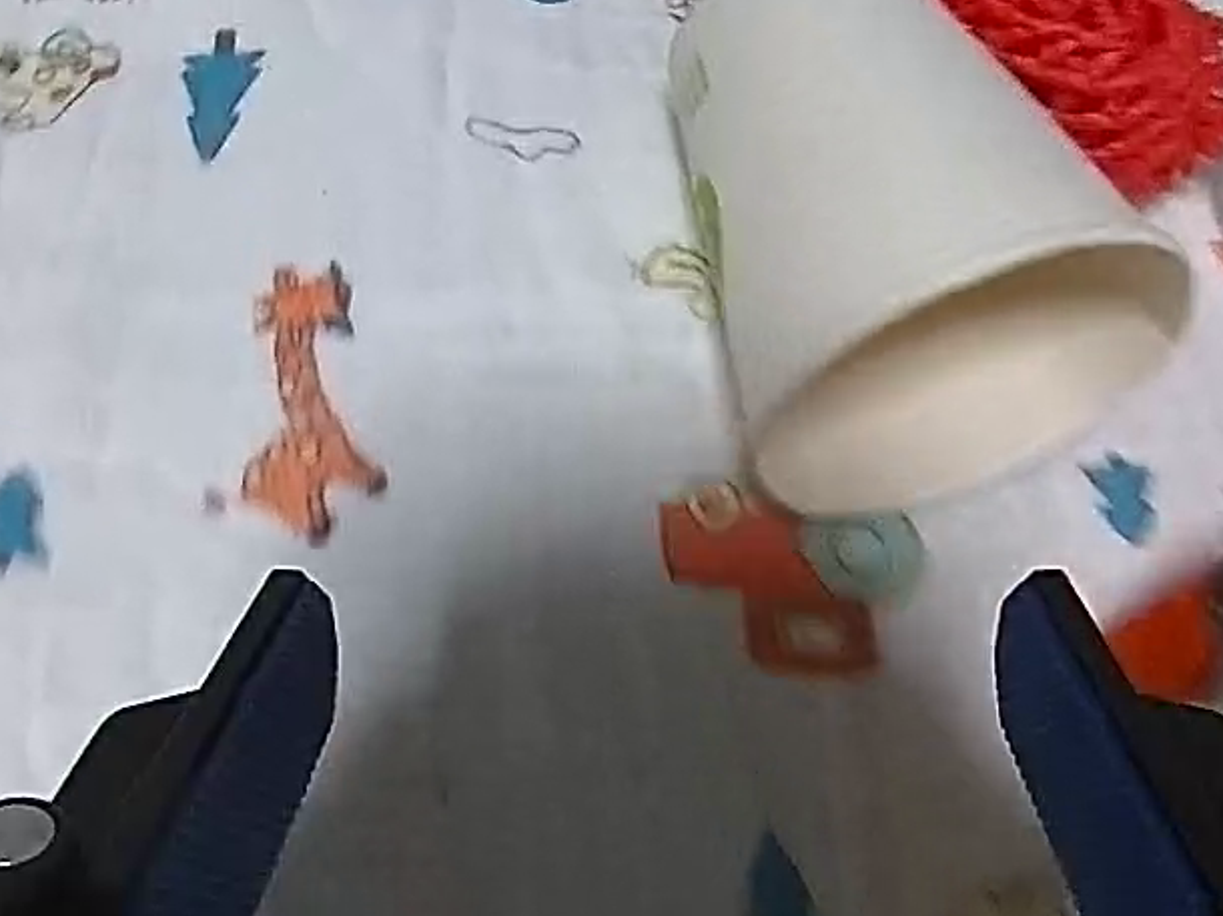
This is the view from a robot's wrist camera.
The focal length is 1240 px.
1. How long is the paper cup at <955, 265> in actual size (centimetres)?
10.1
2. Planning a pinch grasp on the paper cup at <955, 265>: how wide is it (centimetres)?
6.4
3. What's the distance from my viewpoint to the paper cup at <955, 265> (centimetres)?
15.9
